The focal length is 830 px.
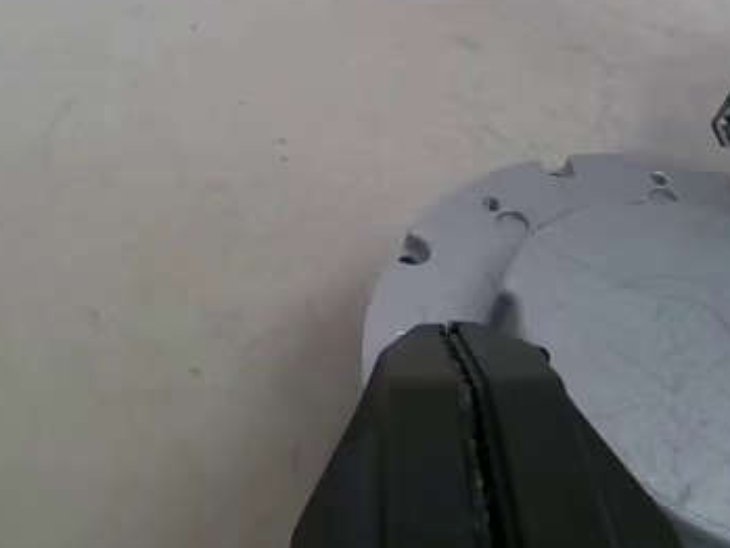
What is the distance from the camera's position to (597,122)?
20.8 centimetres

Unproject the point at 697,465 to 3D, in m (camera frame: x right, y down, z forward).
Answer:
(0.040, 0.023, 0.100)

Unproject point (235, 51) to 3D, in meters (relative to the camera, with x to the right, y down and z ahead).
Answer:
(-0.032, -0.054, 0.201)

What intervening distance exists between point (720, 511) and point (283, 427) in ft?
0.219

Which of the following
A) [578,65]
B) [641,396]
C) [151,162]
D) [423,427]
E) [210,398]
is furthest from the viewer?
[578,65]

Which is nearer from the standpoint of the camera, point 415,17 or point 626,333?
point 626,333

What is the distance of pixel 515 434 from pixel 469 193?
0.075 m

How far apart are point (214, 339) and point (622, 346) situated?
0.069 m

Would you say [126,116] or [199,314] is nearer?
[199,314]

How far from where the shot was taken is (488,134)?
196 millimetres

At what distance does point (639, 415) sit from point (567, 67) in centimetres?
14.0

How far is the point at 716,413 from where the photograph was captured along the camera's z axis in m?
0.105

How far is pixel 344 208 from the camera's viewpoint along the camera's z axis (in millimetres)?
170

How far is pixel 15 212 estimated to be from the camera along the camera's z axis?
15.6 centimetres

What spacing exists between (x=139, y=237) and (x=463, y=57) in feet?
0.338

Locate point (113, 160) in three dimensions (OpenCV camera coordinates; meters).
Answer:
(-0.051, -0.023, 0.169)

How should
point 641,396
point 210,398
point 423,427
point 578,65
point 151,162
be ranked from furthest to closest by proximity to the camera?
point 578,65
point 151,162
point 210,398
point 641,396
point 423,427

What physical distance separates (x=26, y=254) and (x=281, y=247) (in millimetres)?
47

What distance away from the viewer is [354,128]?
0.618 feet

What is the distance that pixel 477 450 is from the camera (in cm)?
7.0

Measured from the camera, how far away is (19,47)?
18.9cm

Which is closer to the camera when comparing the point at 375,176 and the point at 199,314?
the point at 199,314

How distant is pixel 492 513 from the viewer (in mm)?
64
